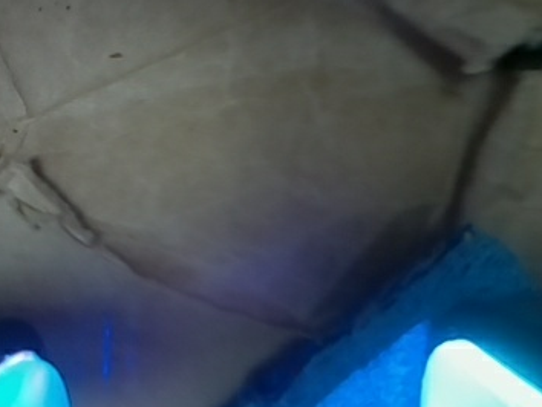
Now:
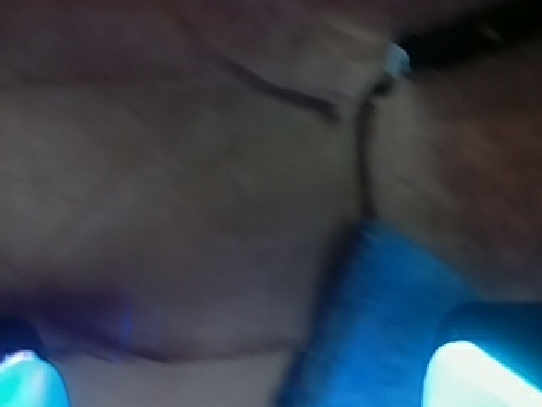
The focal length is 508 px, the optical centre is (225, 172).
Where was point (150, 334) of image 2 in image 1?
[139, 240]
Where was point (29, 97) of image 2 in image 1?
out of view
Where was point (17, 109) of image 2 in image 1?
out of view
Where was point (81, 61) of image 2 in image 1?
out of view
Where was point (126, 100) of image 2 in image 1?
out of view
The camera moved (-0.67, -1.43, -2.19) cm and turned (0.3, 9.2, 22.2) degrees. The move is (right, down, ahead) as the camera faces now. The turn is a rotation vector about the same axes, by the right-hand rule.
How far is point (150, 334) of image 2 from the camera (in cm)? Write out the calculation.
Same point in image 1: (139, 240)
Lens distortion: small
With the camera's turn undone = (139, 240) rotated by (-0.3, -9.2, -22.2) degrees = (88, 290)
Shift in x = 88 - 150 = -62 px
Pixels from centre = 88 - 225 = -137 px
Depth = (focal length · move right - pixels from centre · move ahead) / shift = (508 · (-0.67) - (-137) · (-2.19)) / (-62) = (-340.36 - 300.03) / (-62) = -640.39 / (-62) = 10.3 cm
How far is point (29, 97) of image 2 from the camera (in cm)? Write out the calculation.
Same point in image 1: out of view, so can't triangulate
Estimated depth ≈ 10.4 cm
